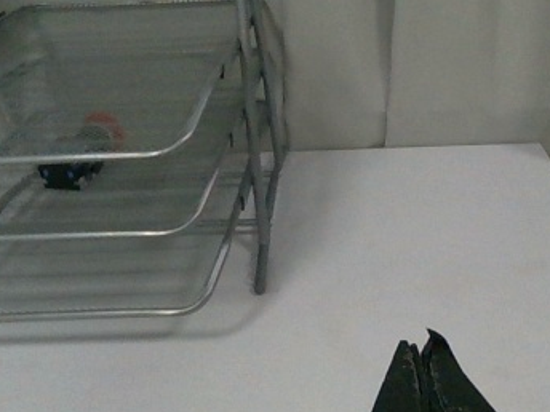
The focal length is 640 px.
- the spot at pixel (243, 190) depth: 57.5 cm
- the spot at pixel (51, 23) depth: 68.3 cm
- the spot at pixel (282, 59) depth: 71.8 cm
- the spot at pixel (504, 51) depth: 68.5 cm
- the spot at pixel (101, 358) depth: 49.3 cm
